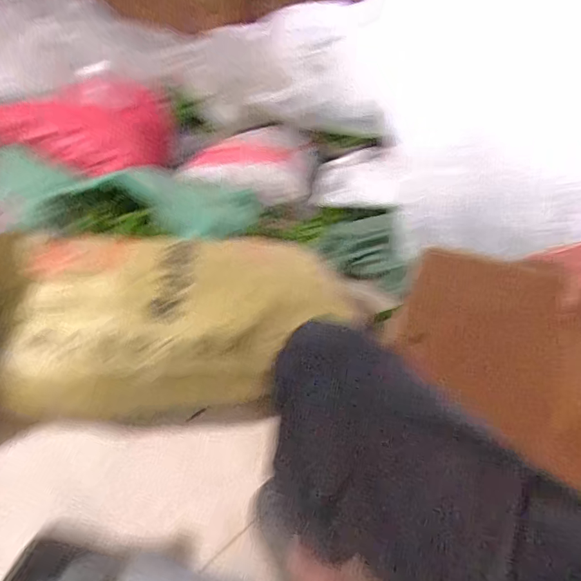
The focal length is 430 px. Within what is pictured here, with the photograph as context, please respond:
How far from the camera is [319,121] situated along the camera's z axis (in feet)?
4.688

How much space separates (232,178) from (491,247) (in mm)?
804

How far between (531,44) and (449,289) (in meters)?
1.170

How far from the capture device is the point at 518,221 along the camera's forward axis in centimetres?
104.1

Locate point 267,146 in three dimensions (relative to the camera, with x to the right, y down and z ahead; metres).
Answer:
(-0.078, -0.490, 1.479)

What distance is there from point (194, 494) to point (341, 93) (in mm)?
1152

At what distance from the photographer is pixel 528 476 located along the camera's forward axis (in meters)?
0.356

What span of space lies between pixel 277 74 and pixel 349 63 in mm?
236

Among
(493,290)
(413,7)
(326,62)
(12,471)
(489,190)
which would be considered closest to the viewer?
(493,290)

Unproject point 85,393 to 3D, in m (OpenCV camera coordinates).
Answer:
(-0.395, 0.198, 0.838)

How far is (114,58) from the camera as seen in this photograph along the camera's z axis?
5.409 ft

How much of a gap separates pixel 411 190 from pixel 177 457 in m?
0.866

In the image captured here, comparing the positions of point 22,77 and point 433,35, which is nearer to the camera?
point 433,35

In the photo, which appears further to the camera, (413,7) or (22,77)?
(22,77)

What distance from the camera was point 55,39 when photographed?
61.37 inches

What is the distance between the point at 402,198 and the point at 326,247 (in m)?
0.280

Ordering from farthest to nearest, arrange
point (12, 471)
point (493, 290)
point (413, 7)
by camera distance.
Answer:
point (413, 7) > point (12, 471) > point (493, 290)

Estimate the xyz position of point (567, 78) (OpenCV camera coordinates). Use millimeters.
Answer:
(940, -721, 1477)

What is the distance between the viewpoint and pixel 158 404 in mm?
875

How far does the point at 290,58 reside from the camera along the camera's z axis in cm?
137.9

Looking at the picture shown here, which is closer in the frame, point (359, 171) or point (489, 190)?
point (489, 190)

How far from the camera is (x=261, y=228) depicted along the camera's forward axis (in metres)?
1.394

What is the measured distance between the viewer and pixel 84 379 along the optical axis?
834 millimetres
